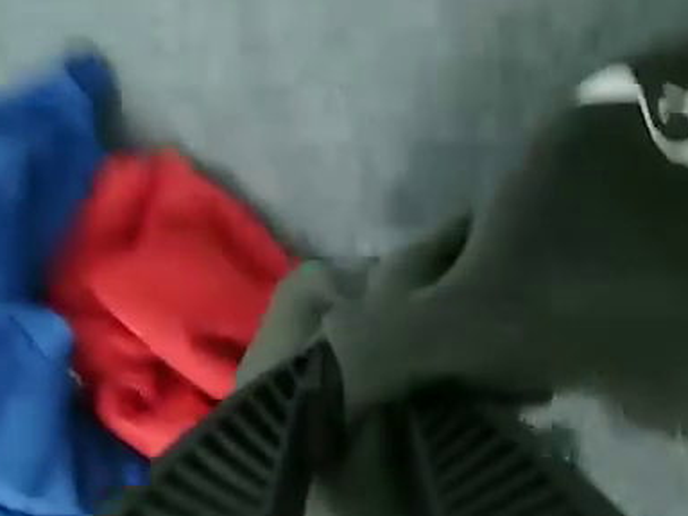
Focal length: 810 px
Find the distance between the point at [264, 63] and the camera.
A: 29.8 centimetres
B: 45.0 centimetres
C: 67.8 centimetres
A
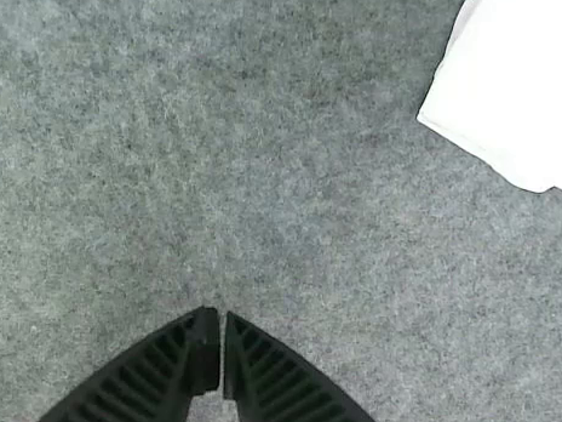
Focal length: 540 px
Find the distance between the point at [24, 68] and the camera.
A: 21.5 centimetres
B: 32.3 centimetres
A
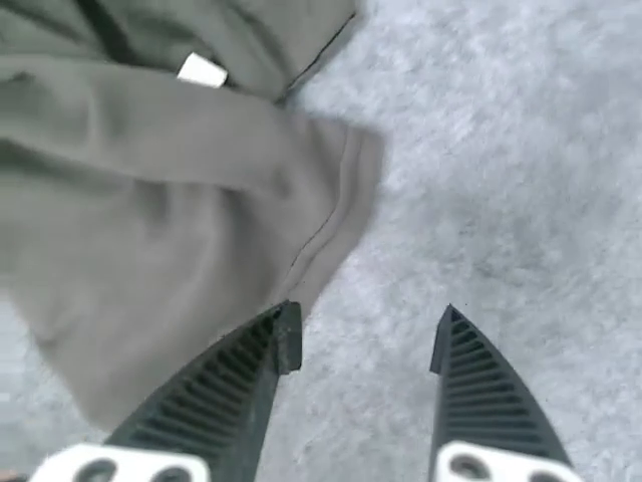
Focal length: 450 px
Find the distance between the point at [74, 176] and the camera.
A: 19.5 centimetres
B: 53.6 centimetres
C: 32.3 centimetres
A
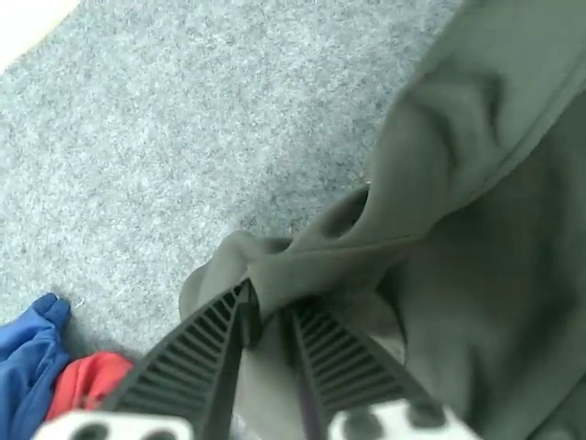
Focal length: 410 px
Find the distance between the point at [197, 344] and the camera.
A: 20.1 centimetres
B: 4.9 centimetres
C: 9.9 centimetres
D: 40.4 centimetres
C
